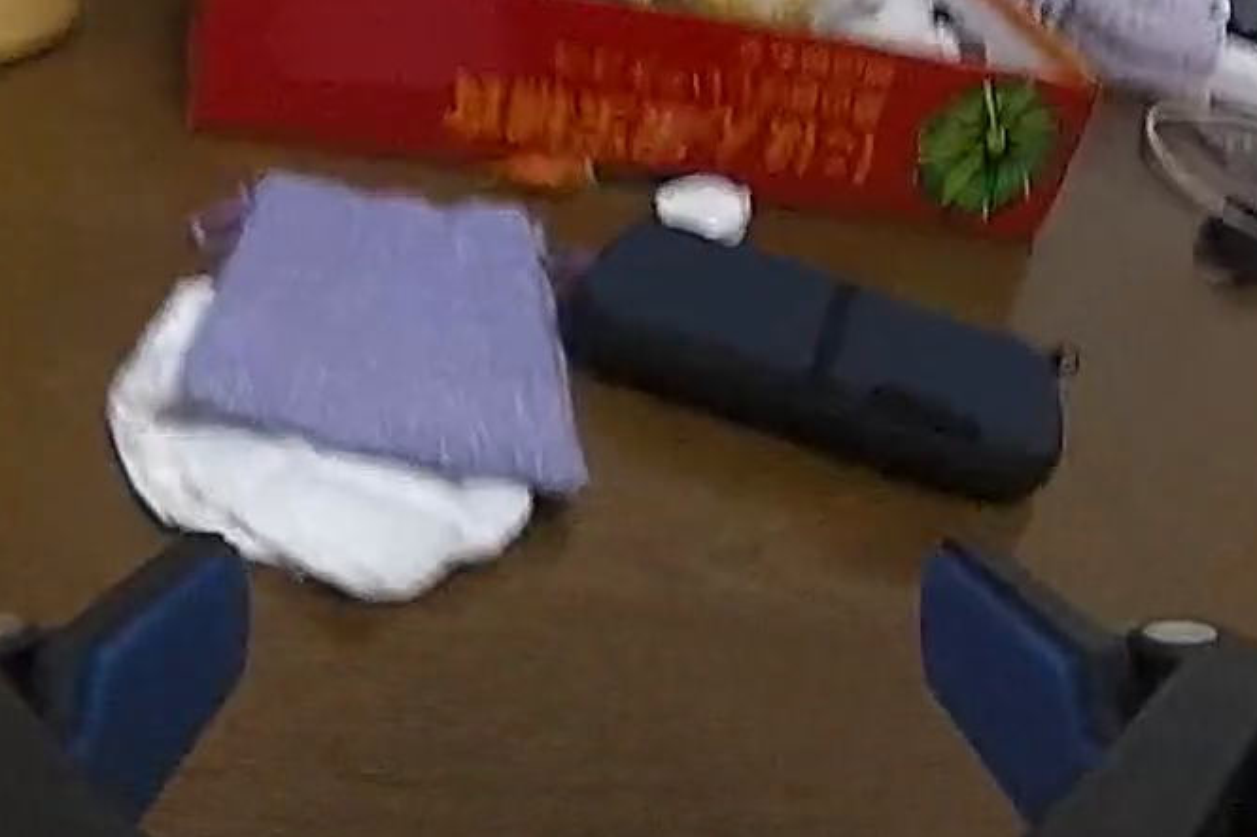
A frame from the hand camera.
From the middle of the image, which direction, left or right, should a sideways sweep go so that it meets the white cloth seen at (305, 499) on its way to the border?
Left.
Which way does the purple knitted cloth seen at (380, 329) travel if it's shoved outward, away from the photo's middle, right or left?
Left.
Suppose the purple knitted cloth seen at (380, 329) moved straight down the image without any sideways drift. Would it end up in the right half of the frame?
No.
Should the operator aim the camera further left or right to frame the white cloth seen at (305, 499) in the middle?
Left.
